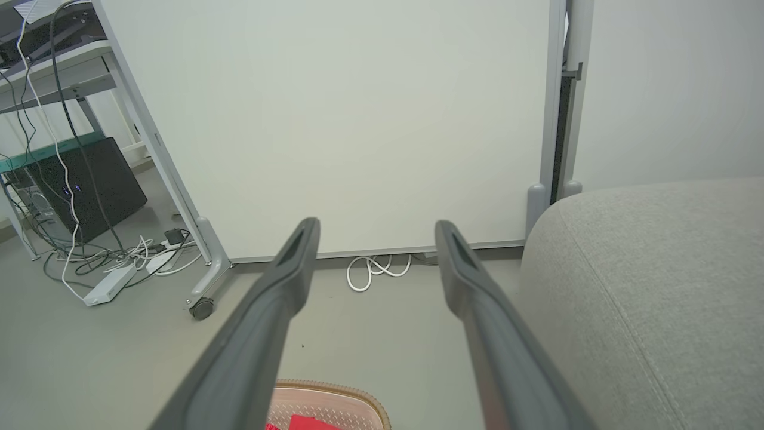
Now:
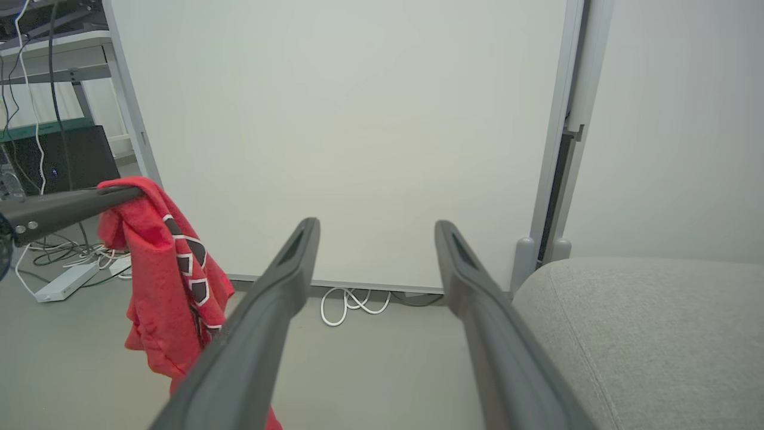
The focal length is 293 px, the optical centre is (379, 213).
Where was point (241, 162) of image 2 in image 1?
[252, 148]
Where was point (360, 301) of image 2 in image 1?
[383, 266]
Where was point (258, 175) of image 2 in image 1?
[270, 159]
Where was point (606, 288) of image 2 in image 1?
[612, 213]
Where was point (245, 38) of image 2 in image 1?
[237, 25]
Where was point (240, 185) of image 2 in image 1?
[255, 171]
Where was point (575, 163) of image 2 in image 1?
[578, 103]
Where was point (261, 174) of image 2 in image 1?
[272, 158]
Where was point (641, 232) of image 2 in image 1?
[651, 164]
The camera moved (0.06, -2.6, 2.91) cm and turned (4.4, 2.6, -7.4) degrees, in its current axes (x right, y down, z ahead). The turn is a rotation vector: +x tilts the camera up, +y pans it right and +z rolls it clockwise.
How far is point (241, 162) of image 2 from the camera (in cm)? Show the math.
Same point in image 1: (252, 148)
Lens distortion: small
Corrected for the turn = (252, 148) rotated by (-4.4, -2.6, 7.4) degrees = (246, 154)
Shift in y = 154 - 162 = -8 px, too small to triangulate
Depth ≈ 73.3 cm
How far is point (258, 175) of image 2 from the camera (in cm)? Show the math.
Same point in image 1: (270, 159)
Lens distortion: small
Corrected for the turn = (270, 159) rotated by (-4.4, -2.6, 7.4) degrees = (263, 167)
Shift in y = 167 - 175 = -8 px, too small to triangulate
Depth ≈ 74.0 cm
